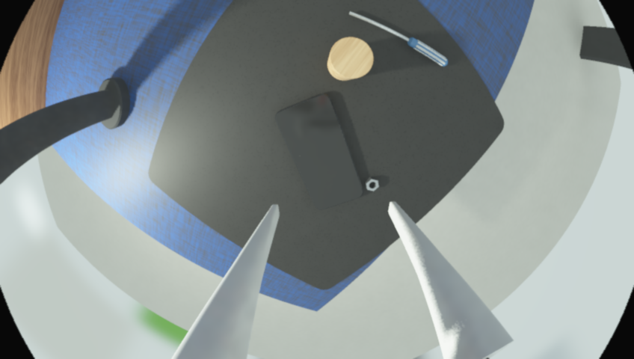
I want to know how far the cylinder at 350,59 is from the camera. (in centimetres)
I'd say 15.7 cm.

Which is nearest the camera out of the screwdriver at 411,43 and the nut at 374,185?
It looks like the screwdriver is nearer.

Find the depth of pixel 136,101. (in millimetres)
Somewhere near 226 mm.

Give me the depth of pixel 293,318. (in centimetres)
206.3 cm or so.

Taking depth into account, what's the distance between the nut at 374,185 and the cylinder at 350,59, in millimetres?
About 171 mm.

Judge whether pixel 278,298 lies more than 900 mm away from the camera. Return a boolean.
False

